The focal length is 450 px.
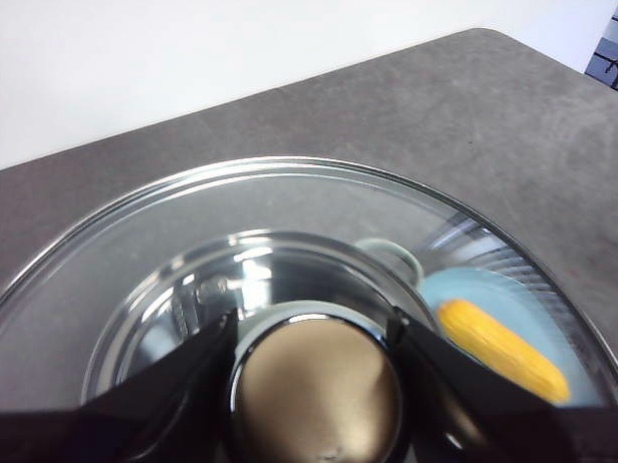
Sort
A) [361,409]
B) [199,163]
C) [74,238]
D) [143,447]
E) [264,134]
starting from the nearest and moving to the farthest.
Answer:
[143,447] → [361,409] → [74,238] → [199,163] → [264,134]

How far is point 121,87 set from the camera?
2.178ft

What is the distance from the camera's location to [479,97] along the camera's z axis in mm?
813

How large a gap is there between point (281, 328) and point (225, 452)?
0.097ft

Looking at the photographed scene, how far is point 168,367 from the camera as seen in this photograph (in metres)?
0.10

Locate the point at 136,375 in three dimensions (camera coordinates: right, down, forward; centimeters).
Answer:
(-3.4, 2.9, 9.2)

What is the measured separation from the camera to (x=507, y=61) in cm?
91.2

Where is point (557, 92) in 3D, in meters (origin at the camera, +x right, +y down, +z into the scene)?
(0.456, -0.255, 0.836)

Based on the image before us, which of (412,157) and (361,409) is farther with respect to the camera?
(412,157)

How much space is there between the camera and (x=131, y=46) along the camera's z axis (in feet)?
2.08

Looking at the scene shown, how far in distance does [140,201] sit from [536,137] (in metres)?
0.71

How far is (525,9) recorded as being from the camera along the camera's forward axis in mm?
1076

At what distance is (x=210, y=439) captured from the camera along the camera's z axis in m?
0.10

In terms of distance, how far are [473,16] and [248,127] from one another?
59.9cm

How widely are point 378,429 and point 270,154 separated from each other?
0.62 m

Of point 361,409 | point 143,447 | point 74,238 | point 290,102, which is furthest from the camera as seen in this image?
point 290,102

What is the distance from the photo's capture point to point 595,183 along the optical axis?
662 mm

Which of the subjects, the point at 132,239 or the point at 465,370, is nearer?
the point at 465,370

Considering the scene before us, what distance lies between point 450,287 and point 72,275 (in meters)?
0.42

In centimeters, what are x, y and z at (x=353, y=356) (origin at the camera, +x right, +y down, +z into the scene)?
(1.0, 2.7, 10.0)

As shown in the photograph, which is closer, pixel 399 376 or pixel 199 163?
pixel 399 376

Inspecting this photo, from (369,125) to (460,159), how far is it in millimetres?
157

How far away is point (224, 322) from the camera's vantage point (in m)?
0.12
